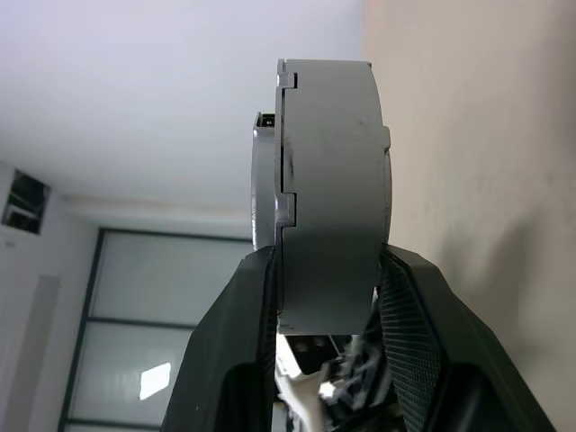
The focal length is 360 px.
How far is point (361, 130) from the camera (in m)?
0.09
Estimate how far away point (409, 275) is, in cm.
7.6
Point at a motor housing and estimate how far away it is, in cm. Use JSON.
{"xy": [333, 180], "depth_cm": 8.8}
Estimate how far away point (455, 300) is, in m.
0.07
